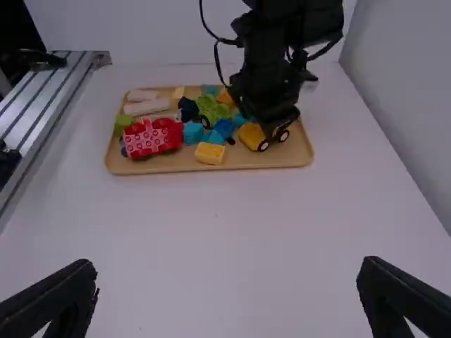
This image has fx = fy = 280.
Q: How much does the wrist need to advance for the fingertips to be even with the yellow block at pixel (x=210, y=154) (inches)? Number only.
A: 14.9
Q: Determine whether the yellow block at pixel (x=210, y=154) is positioned to the right of the gripper in the frame. Reply YES or NO.
A: NO
